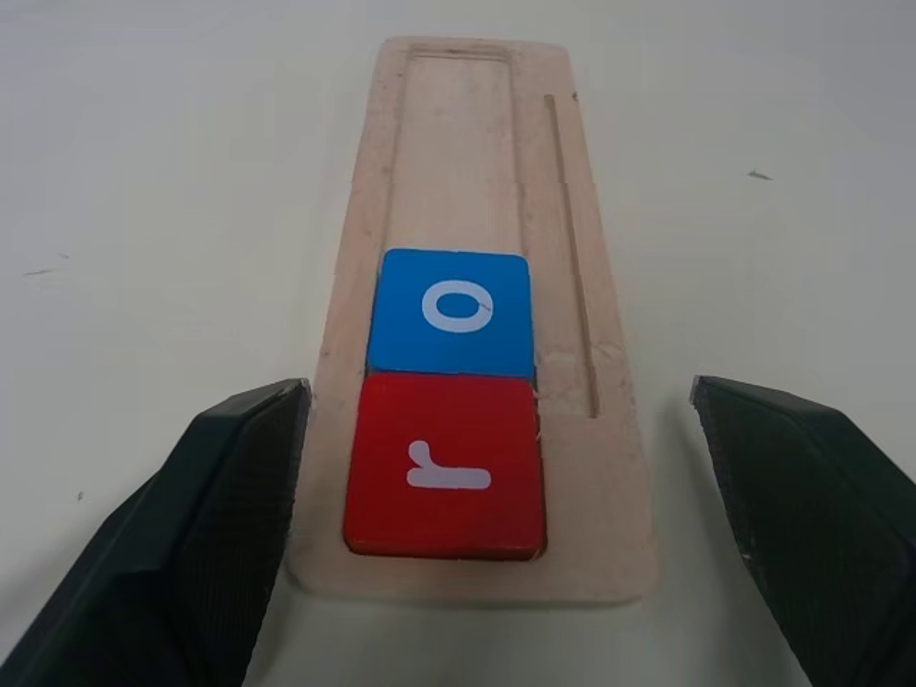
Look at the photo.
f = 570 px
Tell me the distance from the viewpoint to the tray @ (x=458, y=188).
141 mm
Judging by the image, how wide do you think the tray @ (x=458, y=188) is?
61 mm
